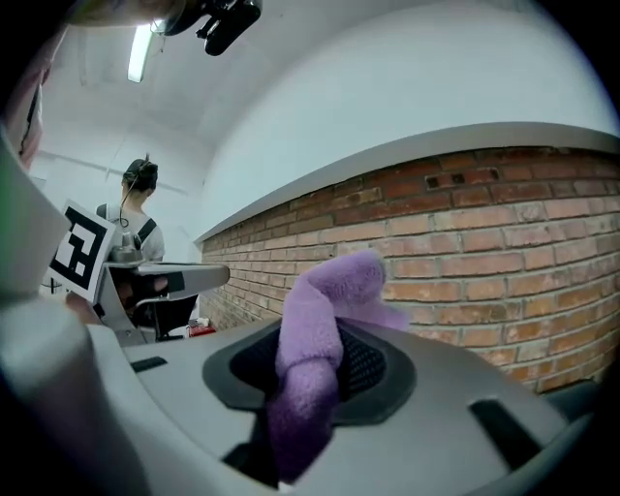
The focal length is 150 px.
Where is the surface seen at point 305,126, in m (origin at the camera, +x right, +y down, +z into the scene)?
(-0.019, -0.471, 0.489)

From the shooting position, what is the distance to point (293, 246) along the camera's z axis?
61.6 centimetres

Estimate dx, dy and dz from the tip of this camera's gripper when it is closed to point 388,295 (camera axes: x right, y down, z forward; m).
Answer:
(0.217, 0.086, 0.246)

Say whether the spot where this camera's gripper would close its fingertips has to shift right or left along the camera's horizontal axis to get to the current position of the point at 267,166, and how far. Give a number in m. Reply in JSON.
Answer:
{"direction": "left", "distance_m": 0.187}

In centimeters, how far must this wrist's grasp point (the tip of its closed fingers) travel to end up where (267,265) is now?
63.5

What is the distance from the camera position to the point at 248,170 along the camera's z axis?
749mm

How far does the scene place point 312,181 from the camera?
0.47 m

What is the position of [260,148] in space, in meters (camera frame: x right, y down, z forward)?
(-0.286, -0.544, 0.719)

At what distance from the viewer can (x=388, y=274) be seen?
1.192 feet

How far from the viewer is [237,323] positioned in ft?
2.70

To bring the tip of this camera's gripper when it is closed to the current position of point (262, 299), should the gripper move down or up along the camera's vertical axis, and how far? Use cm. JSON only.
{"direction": "down", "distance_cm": 22.8}

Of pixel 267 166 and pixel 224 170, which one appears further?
pixel 224 170

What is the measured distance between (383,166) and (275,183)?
0.38 meters

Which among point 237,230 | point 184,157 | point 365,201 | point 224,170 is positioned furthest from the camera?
point 184,157

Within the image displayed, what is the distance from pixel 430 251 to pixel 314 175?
1.292 feet

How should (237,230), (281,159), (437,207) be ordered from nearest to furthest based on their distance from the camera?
(437,207) < (281,159) < (237,230)

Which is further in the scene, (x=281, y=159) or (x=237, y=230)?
(x=237, y=230)

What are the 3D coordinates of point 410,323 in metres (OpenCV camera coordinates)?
(0.254, 0.201, 0.302)

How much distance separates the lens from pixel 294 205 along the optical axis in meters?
0.65

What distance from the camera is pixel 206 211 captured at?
130.0 cm

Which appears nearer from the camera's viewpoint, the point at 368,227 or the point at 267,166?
the point at 368,227

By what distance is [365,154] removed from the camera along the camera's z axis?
0.33 meters

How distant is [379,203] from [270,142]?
0.62 metres

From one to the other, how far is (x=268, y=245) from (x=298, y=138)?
51.0 cm

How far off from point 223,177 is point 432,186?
1.44 meters

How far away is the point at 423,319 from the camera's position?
0.933 feet

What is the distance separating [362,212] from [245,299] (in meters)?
0.78
